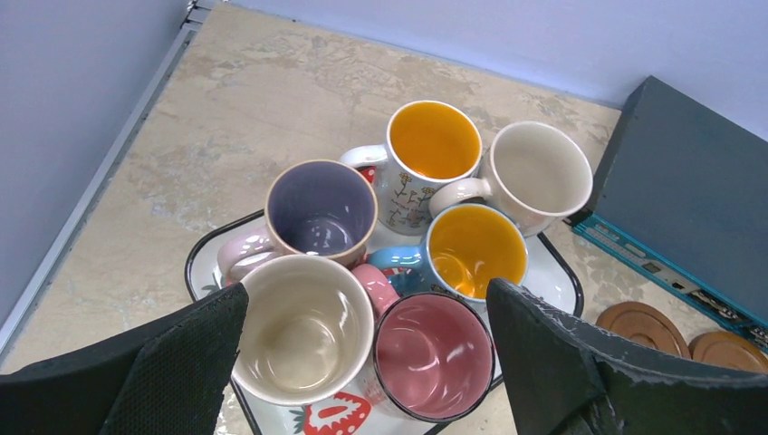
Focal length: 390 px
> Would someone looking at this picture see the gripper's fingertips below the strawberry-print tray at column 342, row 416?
no
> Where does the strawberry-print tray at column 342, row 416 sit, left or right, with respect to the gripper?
left
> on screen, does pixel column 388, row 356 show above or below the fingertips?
below
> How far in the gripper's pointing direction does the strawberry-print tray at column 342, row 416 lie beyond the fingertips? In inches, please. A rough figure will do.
1 in
